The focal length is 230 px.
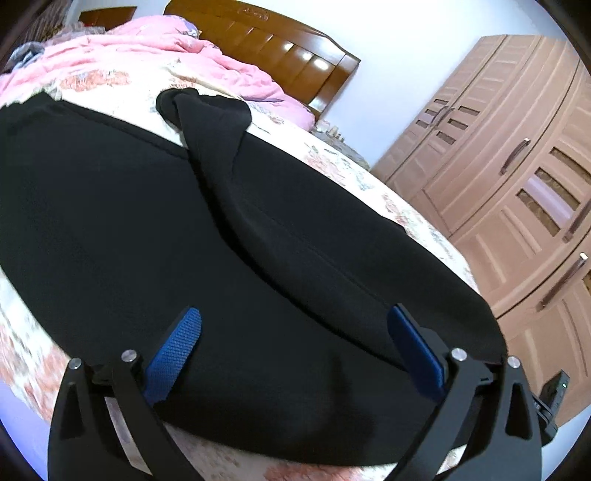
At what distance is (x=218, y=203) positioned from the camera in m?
0.178

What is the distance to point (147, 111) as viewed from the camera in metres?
0.245

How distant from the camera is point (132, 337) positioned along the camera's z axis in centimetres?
8.8

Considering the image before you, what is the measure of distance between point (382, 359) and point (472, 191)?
906 mm

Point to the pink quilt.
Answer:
(147,55)

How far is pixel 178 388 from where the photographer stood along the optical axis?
0.087 meters

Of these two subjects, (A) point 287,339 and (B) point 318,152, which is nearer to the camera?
(A) point 287,339

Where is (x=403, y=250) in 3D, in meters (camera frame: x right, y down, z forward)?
(0.106, 0.007, 0.203)

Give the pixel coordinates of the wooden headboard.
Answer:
(280, 40)

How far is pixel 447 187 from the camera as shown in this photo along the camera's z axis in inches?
34.05

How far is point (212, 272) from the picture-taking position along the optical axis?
144 millimetres

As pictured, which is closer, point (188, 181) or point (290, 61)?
point (188, 181)

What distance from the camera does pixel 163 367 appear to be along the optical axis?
0.068m

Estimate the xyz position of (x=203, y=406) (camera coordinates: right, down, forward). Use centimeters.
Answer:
(-4.6, 8.3, 8.7)

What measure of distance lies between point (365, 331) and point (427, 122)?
1657 millimetres

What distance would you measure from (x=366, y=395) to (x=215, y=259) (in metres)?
0.150

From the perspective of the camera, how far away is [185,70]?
0.401 metres

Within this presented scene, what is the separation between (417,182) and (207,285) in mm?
1280
